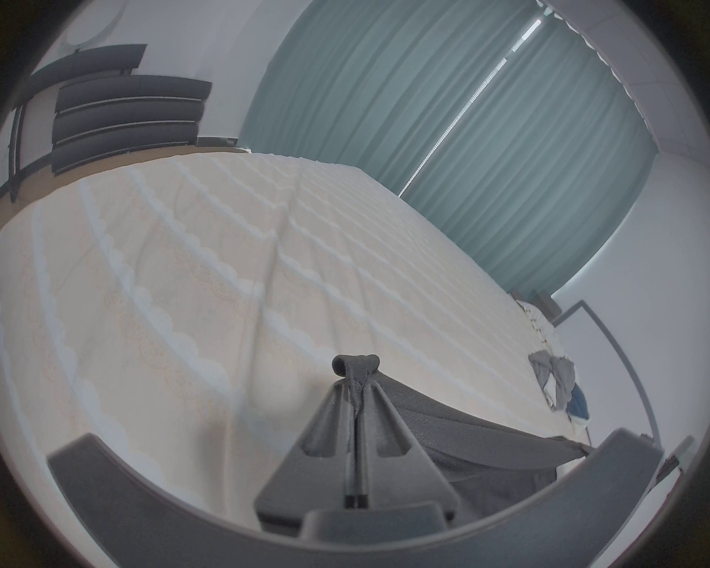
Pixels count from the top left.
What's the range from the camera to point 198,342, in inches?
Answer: It's 4.4 inches away.
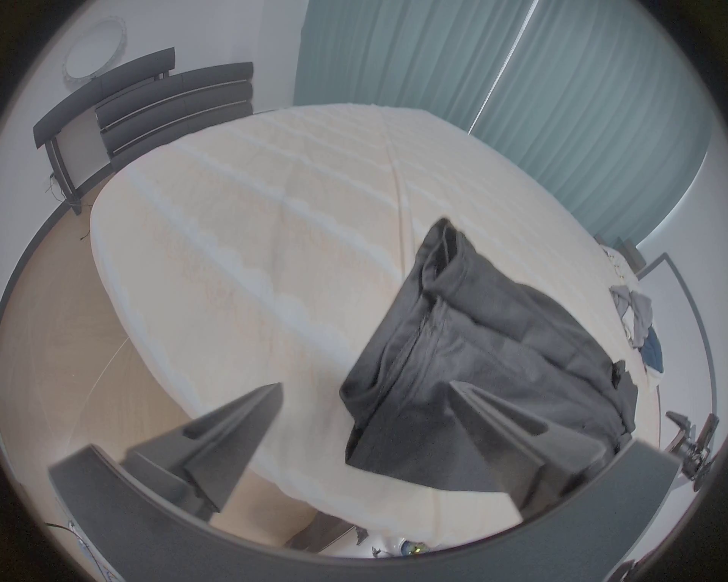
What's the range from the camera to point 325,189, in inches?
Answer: It's 7.3 inches away.
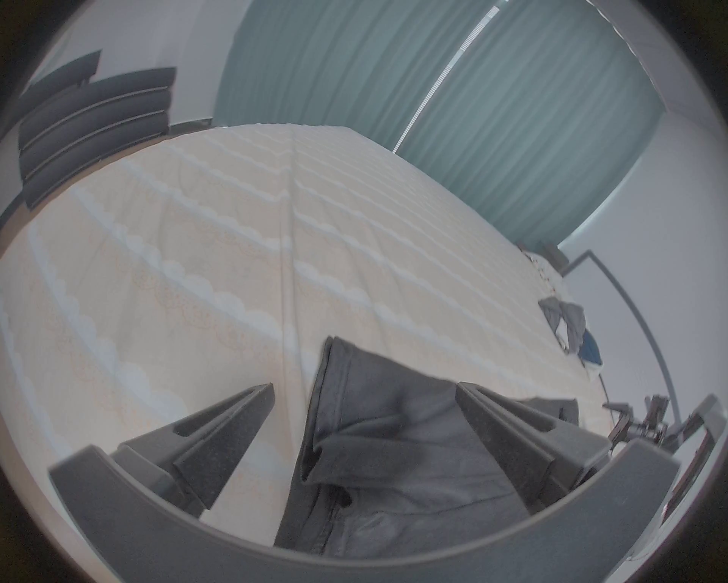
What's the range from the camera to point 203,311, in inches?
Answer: It's 4.5 inches away.
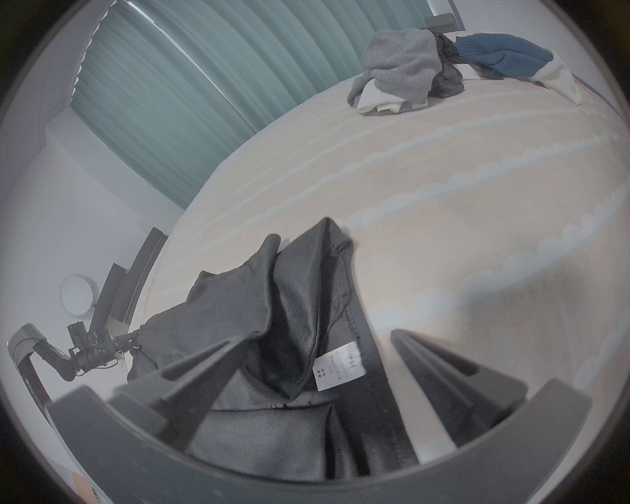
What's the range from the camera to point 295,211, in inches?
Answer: It's 7.3 inches away.
